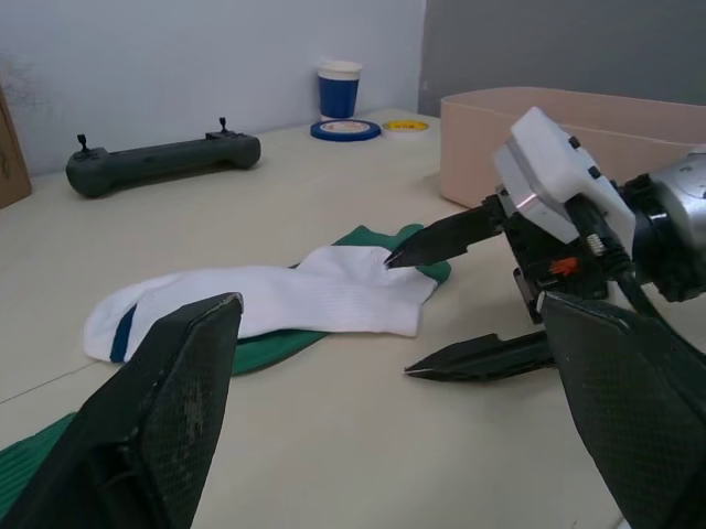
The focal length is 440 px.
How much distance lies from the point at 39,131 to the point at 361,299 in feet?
1.659

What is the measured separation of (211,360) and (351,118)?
78.7 centimetres

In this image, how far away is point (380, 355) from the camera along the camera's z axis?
0.261 meters

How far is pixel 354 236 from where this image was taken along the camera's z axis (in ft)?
1.256

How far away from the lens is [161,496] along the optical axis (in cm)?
6.1

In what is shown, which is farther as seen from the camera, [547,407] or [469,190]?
[469,190]

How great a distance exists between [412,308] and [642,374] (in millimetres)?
222

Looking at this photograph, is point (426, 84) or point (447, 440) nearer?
point (447, 440)

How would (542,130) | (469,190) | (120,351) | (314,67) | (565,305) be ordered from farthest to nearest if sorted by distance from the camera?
(314,67), (469,190), (120,351), (542,130), (565,305)

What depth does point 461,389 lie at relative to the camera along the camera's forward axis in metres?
0.234

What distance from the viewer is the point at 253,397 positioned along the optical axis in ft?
0.766

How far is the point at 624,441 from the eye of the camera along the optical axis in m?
0.072

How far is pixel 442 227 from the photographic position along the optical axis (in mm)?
273

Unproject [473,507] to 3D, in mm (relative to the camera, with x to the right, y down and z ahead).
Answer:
(49, 100, 177)

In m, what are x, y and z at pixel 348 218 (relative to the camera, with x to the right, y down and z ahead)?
(-0.005, -0.045, 0.431)

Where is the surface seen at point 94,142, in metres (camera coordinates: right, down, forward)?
(-0.345, -0.162, 0.578)

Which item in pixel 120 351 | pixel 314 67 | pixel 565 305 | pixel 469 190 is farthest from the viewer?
pixel 314 67

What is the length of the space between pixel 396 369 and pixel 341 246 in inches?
5.14

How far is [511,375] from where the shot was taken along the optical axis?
9.27 inches

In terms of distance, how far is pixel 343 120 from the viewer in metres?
0.774

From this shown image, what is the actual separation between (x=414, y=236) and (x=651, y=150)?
0.178 m

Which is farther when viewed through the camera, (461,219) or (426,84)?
(426,84)

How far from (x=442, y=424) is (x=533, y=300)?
0.078m
